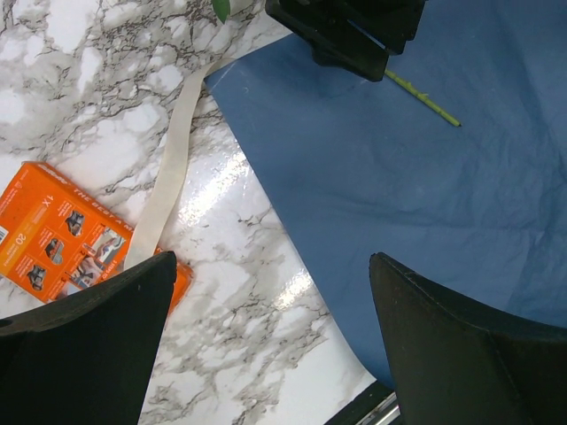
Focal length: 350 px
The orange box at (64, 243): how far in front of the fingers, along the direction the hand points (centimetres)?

About 9.8 cm along the axis.

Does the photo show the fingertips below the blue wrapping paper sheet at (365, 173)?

Yes.

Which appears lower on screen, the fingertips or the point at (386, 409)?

The point at (386, 409) is lower in the camera image.

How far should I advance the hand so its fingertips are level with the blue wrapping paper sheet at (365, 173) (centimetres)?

About 16.2 cm, forward only.

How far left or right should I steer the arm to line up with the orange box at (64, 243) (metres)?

Around 0.192 m to the left.

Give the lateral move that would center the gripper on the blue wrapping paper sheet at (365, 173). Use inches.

3.2 in to the right or so.

